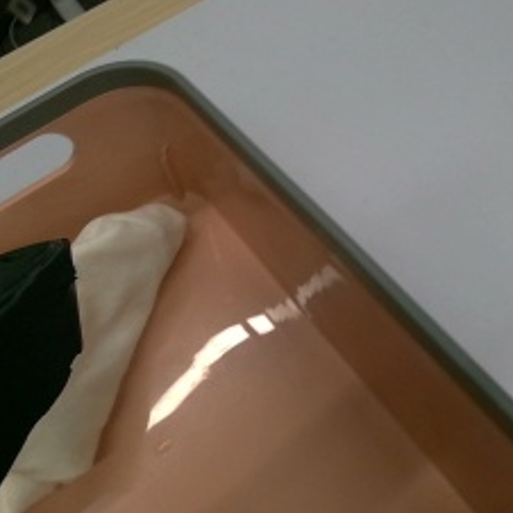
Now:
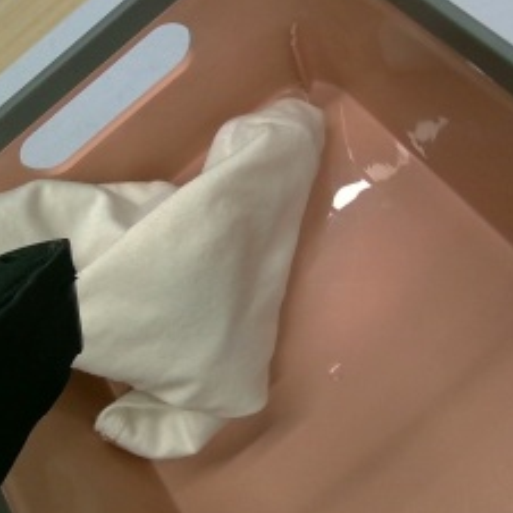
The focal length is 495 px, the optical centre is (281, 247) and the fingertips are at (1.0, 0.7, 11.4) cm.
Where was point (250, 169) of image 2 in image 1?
[97, 255]
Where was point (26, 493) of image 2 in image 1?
out of view
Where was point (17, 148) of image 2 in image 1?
out of view
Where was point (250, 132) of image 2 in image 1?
[108, 226]
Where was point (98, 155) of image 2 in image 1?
out of view
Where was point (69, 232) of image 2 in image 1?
out of view
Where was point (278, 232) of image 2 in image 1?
[124, 313]
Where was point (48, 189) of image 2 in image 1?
out of view
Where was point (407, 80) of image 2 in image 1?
[254, 199]
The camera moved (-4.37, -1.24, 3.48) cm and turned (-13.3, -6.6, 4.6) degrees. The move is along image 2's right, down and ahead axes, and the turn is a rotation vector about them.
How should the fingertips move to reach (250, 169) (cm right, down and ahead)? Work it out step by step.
Match in image 1: (97, 255)
Lens distortion: small
Without the rotation = (97, 255) rotated by (13.3, 6.6, -4.6) degrees = (153, 153)
Shift in x = 153 - 250 = -97 px
Pixels from centre = 153 - 281 = -128 px
Depth = (focal length × move right - pixels from centre × move ahead) / shift = (495 × (-4.37) - (-128) × 3.48) / (-97) = (-2163.15 - (-445.44)) / (-97) = -1717.71 / (-97) = 17.7 cm
Right of the camera = (x - centre x) × depth / focal length = (250 - 281) × 17.7 / 495 = -1.1 cm
Down from the camera = (y - centre y) × depth / focal length = (169 - 247) × 17.7 / 495 = -2.8 cm
From the fingertips = (right, down, depth) - fingertips = (-1.1, -2.8, 17.7) - (1.0, 0.7, 11.4) = (-2.1, -3.5, 6.3) cm
Between the fingers? no
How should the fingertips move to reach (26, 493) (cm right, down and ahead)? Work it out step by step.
Match in image 1: out of view, so can't triangulate
Depth ≈ 15.4 cm
Right of the camera ≈ -8.1 cm
Down from the camera ≈ 7.8 cm
From the fingertips = (right, down, depth) - fingertips = (-8.1, 7.8, 15.4) - (1.0, 0.7, 11.4) = (-9.1, 7.1, 4.0) cm
Between the fingers? no
